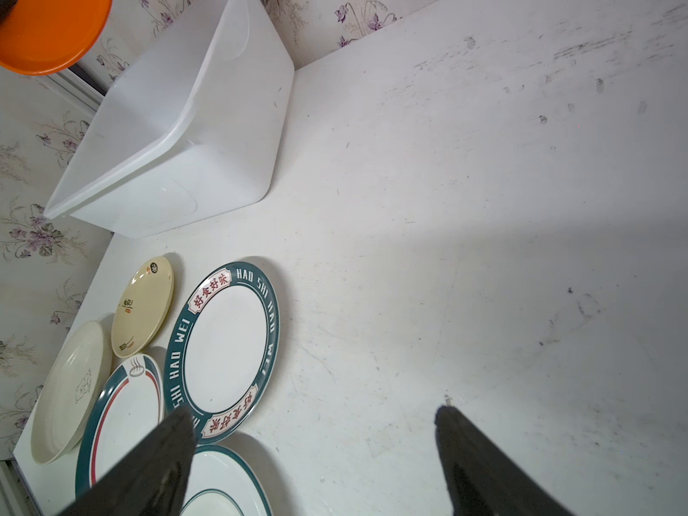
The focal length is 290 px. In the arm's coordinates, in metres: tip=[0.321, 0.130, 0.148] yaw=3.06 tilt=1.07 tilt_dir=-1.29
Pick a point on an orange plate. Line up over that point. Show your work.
Orange plate: pixel (47, 35)
Where the gripper would land: (424, 425)
Error right in the picture ≈ -0.238 m
Error up in the picture ≈ 0.305 m
Picture right, in the arm's axes = (cos(yaw), sin(yaw)) = (cos(3.06), sin(3.06)) = (-0.997, 0.082)
Picture up, in the arm's axes = (-sin(yaw), cos(yaw)) = (-0.082, -0.997)
Move = error right · picture right + error up · picture up = -0.238 · (-0.997, 0.082) + 0.305 · (-0.082, -0.997) = (0.212, -0.324) m
Target = tip + move = (0.321, 0.130) + (0.212, -0.324) = (0.533, -0.194) m
Length of the move = √(0.212² + (-0.324)²) = 0.387 m
Lined up to begin with (within 0.02 m)? 0.387 ≥ 0.02, so no
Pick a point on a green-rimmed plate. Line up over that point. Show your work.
Green-rimmed plate: pixel (222, 351)
Where the gripper would land: (424, 425)
Error right in the picture ≈ -0.212 m
Error up in the picture ≈ 0.068 m
Picture right, in the arm's axes = (cos(yaw), sin(yaw)) = (cos(3.06), sin(3.06)) = (-0.997, 0.082)
Picture up, in the arm's axes = (-sin(yaw), cos(yaw)) = (-0.082, -0.997)
Move = error right · picture right + error up · picture up = -0.212 · (-0.997, 0.082) + 0.068 · (-0.082, -0.997) = (0.206, -0.085) m
Target = tip + move = (0.321, 0.130) + (0.206, -0.085) = (0.527, 0.045) m
Length of the move = √(0.206² + (-0.085)²) = 0.223 m
Lined up to begin with (within 0.02 m)? 0.223 ≥ 0.02, so no
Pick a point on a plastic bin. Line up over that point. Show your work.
Plastic bin: pixel (173, 160)
Where the gripper would land: (424, 425)
Error right in the picture ≈ -0.193 m
Error up in the picture ≈ 0.234 m
Picture right, in the arm's axes = (cos(yaw), sin(yaw)) = (cos(3.06), sin(3.06)) = (-0.997, 0.082)
Picture up, in the arm's axes = (-sin(yaw), cos(yaw)) = (-0.082, -0.997)
Move = error right · picture right + error up · picture up = -0.193 · (-0.997, 0.082) + 0.234 · (-0.082, -0.997) = (0.173, -0.249) m
Target = tip + move = (0.321, 0.130) + (0.173, -0.249) = (0.494, -0.119) m
Length of the move = √(0.173² + (-0.249)²) = 0.303 m
Lined up to begin with (within 0.02 m)? 0.303 ≥ 0.02, so no
